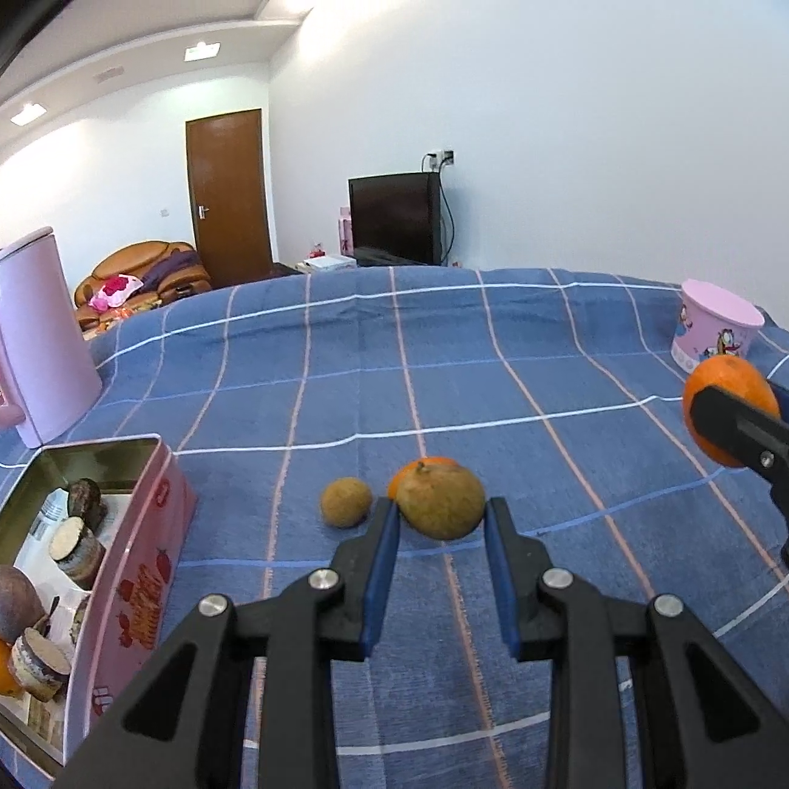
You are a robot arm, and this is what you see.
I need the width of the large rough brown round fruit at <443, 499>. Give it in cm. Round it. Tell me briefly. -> Something like 3 cm.
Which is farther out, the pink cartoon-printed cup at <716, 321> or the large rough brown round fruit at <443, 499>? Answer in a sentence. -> The more distant is the pink cartoon-printed cup.
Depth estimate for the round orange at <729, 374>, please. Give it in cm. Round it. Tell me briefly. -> Looks like 10 cm.
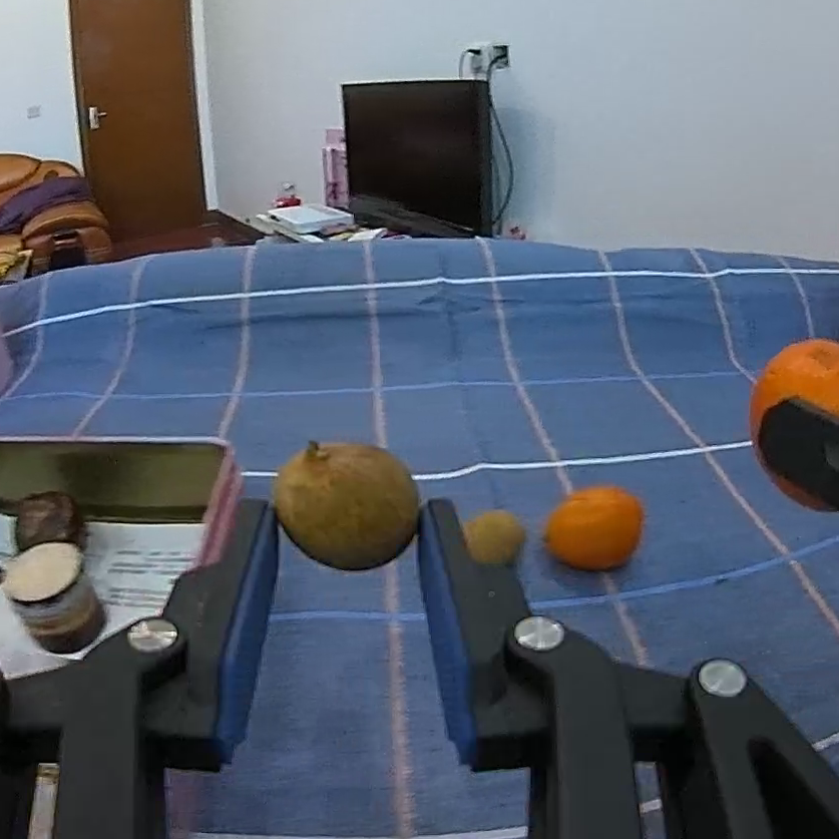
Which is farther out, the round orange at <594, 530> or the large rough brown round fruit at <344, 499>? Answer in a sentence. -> The more distant is the round orange.
